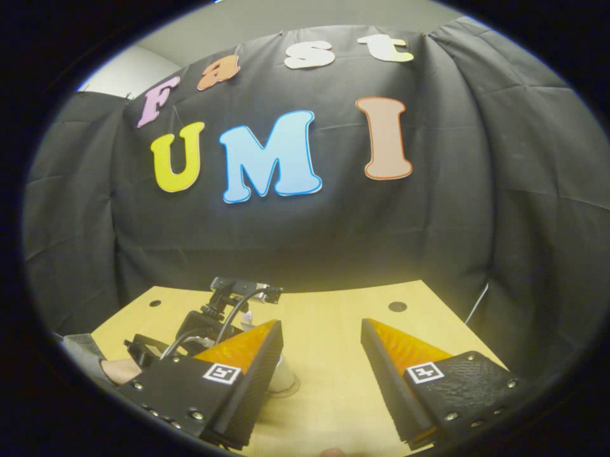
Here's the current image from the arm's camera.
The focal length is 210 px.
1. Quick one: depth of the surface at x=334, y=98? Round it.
I'd say 0.57 m.
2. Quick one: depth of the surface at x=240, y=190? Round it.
I'd say 0.72 m.
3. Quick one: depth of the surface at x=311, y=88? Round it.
I'd say 0.58 m.
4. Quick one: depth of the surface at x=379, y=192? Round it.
I'd say 0.62 m.
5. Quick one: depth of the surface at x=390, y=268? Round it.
I'd say 0.68 m.
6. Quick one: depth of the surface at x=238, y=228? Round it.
I'd say 0.75 m.
